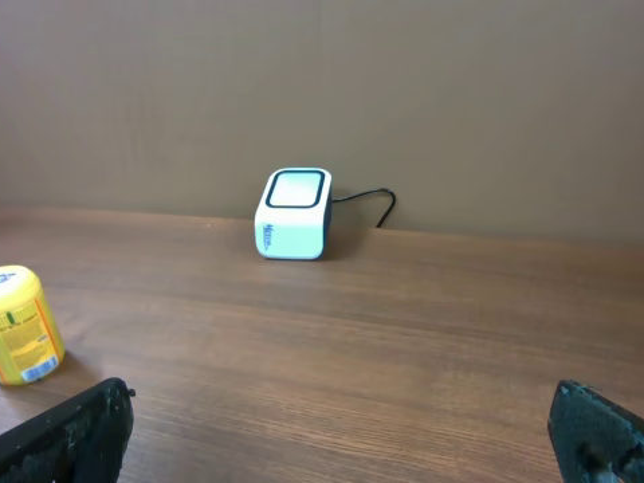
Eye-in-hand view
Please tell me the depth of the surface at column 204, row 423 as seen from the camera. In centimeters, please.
32.7 centimeters.
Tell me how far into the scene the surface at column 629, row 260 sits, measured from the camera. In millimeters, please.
511 millimeters.
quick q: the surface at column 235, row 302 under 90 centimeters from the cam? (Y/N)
Y.
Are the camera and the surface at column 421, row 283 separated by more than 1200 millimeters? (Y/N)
N.
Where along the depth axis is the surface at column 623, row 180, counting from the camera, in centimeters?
53.7 centimeters.
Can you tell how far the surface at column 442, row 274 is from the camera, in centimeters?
50.7 centimeters.
